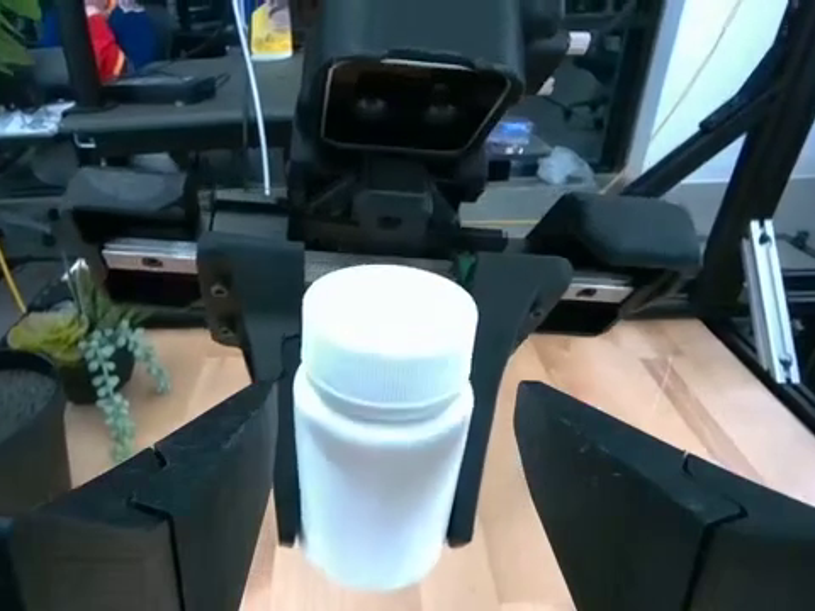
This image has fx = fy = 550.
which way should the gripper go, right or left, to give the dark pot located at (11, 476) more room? right
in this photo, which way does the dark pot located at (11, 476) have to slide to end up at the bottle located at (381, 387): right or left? right
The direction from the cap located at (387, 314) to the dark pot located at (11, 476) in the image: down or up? down
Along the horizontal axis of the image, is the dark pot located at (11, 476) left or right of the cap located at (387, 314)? left
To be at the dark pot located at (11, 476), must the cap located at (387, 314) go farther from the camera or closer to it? farther
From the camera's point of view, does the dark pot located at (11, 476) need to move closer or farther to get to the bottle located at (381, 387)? closer
